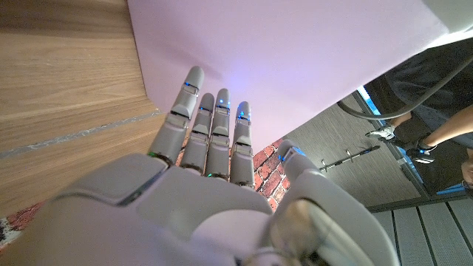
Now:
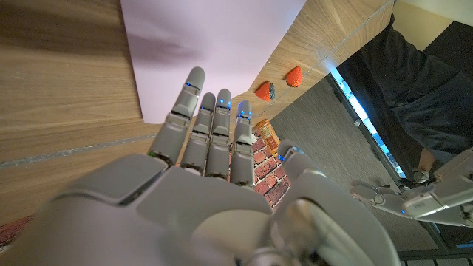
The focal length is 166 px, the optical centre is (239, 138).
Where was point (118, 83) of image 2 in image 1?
[126, 63]
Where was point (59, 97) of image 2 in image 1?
[79, 80]
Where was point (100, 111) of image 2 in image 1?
[112, 91]
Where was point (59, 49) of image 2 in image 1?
[79, 36]
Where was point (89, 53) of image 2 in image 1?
[102, 37]
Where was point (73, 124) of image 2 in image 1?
[90, 105]
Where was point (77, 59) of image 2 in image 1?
[93, 43]
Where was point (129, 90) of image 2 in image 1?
[135, 69]
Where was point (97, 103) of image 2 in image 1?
[109, 84]
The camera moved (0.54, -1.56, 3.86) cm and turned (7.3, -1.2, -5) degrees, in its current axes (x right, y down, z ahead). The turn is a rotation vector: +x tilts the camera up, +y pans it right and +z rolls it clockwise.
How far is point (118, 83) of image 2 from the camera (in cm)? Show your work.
In image 1: (126, 63)
Lens distortion: small, but non-square pixels can throw off triangulation
Depth ≈ 19.9 cm
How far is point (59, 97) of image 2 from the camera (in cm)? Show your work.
In image 1: (79, 80)
Lens distortion: small
Corrected for the turn = (79, 80) rotated by (-7.3, 1.2, 5) degrees = (96, 91)
Shift in x = 96 - 59 = 37 px
Pixels from centre = 96 - 239 = -143 px
Depth = (focal length × move right - pixels from centre × move ahead) / shift = (166 × 0.54 - (-143) × 3.86) / 37 = (89.64 - (-551.98)) / 37 = 641.62 / 37 = 17.3 cm
